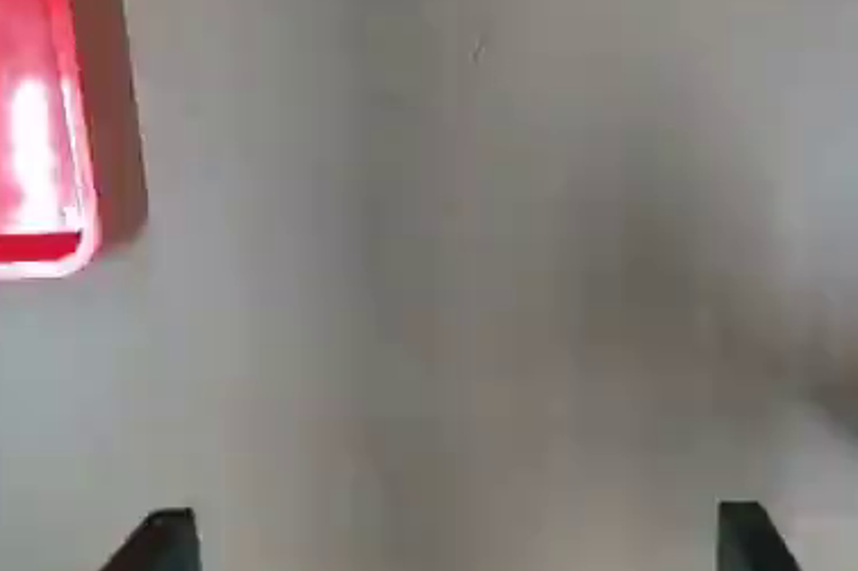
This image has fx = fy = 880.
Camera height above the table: 58.2 cm
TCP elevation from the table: 44.2 cm
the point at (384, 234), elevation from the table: 0.0 cm
